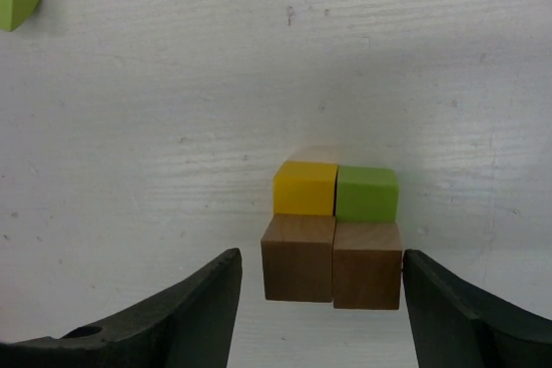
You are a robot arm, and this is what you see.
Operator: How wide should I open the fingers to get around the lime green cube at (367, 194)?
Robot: 0.024 metres
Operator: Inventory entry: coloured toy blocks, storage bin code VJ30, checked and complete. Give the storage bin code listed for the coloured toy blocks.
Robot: The storage bin code listed is VJ30.
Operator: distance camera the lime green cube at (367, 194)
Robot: 0.154 metres
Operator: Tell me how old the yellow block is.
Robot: The photo doesn't show how old the yellow block is, so I can't tell.
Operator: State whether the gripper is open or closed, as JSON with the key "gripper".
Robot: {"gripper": "open"}
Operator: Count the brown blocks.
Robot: Two brown blocks.
